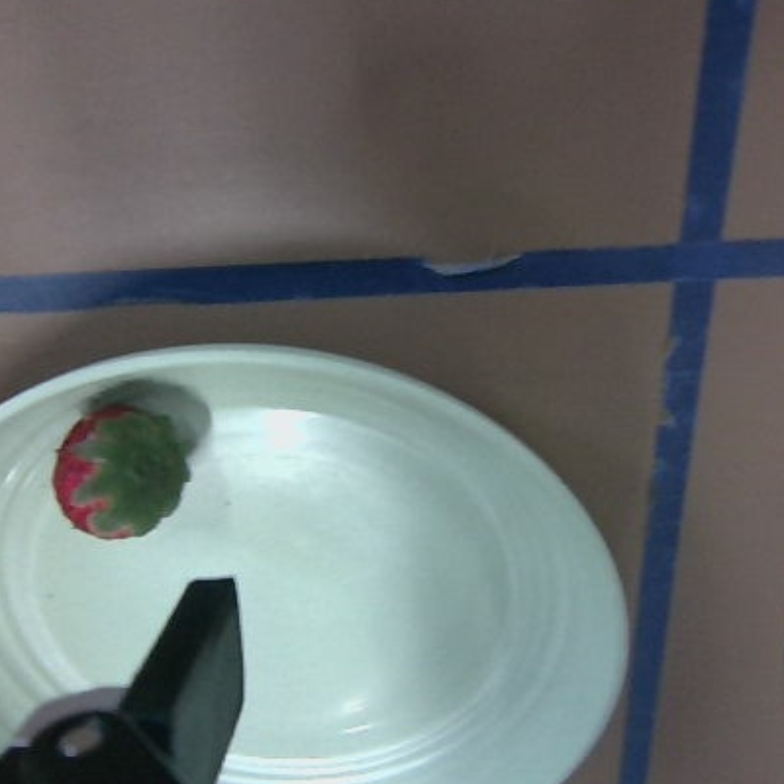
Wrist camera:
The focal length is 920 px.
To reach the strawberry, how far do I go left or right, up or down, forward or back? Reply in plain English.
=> From the current fingertip position, the strawberry is reached by moving 3.4 inches left, 0.2 inches up and 2.0 inches forward.
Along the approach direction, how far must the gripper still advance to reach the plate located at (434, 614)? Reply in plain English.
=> The remaining forward travel before the fingers are even with the plate is 3.8 inches.
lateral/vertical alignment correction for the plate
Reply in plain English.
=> Lining the jaws up with the plate requires a translation of 0.7 inches left and 2.0 inches down.
